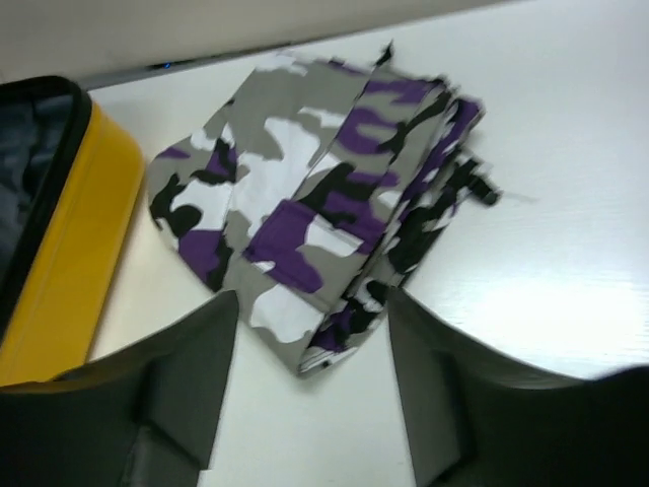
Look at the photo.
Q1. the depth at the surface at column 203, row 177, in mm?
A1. 411 mm.

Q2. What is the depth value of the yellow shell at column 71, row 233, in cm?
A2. 39.1 cm.

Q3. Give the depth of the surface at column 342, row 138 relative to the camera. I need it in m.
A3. 0.379 m.

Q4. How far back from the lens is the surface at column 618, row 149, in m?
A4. 0.329 m.

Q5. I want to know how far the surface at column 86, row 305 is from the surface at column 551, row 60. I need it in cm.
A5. 52.6 cm.

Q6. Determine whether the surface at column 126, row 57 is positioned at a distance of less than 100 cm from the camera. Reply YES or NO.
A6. YES.

